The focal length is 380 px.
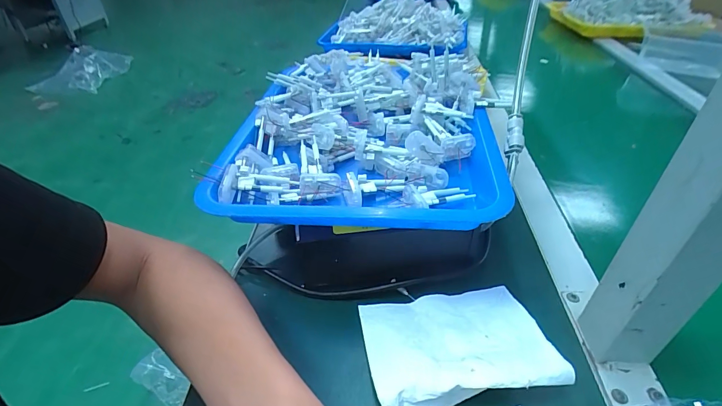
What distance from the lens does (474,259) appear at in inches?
13.87

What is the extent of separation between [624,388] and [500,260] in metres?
0.130

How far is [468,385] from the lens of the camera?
0.255m

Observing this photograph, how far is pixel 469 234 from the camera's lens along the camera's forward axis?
354 millimetres

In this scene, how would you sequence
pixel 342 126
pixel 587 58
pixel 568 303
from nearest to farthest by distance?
pixel 568 303, pixel 342 126, pixel 587 58

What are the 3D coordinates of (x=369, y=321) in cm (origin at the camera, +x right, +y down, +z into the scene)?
(0.7, 9.7, 31.4)

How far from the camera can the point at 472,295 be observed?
0.339 metres

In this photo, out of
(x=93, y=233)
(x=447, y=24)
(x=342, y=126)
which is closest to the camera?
(x=93, y=233)

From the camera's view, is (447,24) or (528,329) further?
(447,24)

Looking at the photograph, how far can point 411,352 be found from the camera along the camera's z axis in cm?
28.7

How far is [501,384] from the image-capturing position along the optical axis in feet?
0.836

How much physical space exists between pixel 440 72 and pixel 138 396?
1.123m

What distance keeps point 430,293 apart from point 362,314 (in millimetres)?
64

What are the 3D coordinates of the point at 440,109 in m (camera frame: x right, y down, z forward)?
(0.086, -0.102, 0.416)

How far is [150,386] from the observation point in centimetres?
103.3

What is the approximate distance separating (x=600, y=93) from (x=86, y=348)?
1.680m

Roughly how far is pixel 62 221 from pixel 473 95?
1.295 feet

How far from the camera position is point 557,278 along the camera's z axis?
1.155 ft

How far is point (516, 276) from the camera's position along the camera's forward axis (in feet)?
1.152

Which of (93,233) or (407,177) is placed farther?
(407,177)

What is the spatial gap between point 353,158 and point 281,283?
0.143 metres

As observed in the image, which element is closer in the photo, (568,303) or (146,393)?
(568,303)

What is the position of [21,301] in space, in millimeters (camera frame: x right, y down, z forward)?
(-224, 65, 253)
